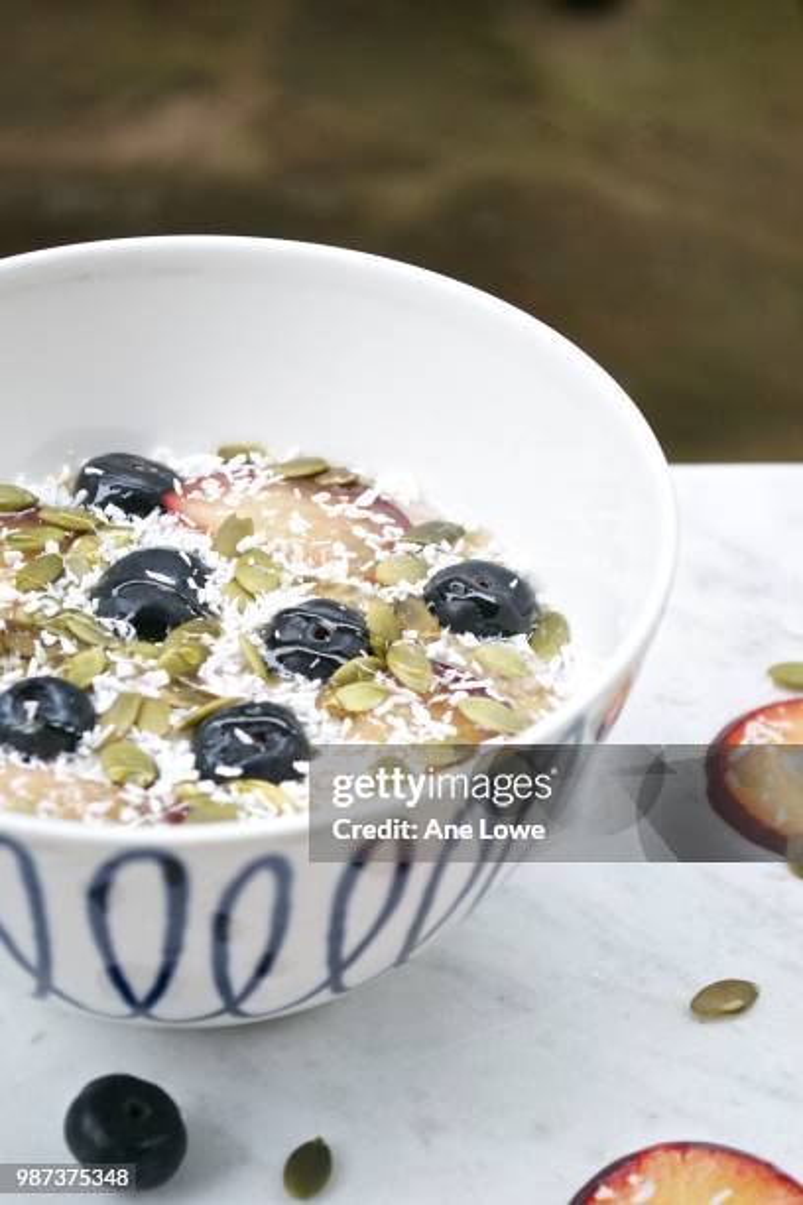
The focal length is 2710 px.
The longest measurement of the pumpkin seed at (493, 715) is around 1.0 centimeters.
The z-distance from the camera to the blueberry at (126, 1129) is 37.3 centimeters.
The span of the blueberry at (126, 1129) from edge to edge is 1.7 centimeters.
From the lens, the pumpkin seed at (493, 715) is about 39.2 centimeters away.
